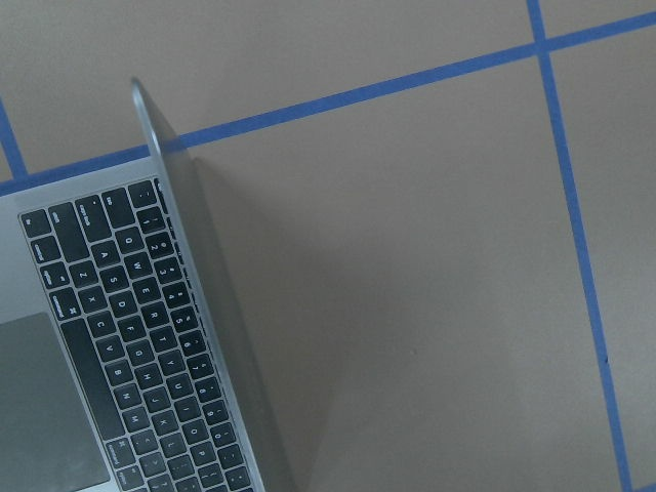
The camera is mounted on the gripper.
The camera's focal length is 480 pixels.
Question: Quick sanity check: the surface at <381, 423> more than 95 centimeters out from the camera?
Answer: Nope

Question: Distance of the surface at <416, 164> from the lens, in cm?
Answer: I'd say 37.0 centimeters.

Question: What's the distance between the surface at <11, 213> and the surface at <210, 205>, in cm?
Answer: ~13.4 centimeters

Question: Need depth of the surface at <598, 113> from the camera. Use cm.
Answer: 38.3 centimeters from the camera.

Question: What's the distance between the surface at <598, 113> and the surface at <381, 423>, in cm?
Answer: Estimated: 30.7 centimeters.

Question: the depth at the surface at <361, 332>, in cm?
Answer: About 38.1 centimeters from the camera.

Question: Estimate, in the real 3D scene, the distance from the surface at <416, 164> to the surface at <361, 332>. Use cm.
Answer: The distance is about 14.0 centimeters.

Question: Estimate the camera's range to the surface at <11, 213>. Use cm.
Answer: About 32.8 centimeters from the camera.

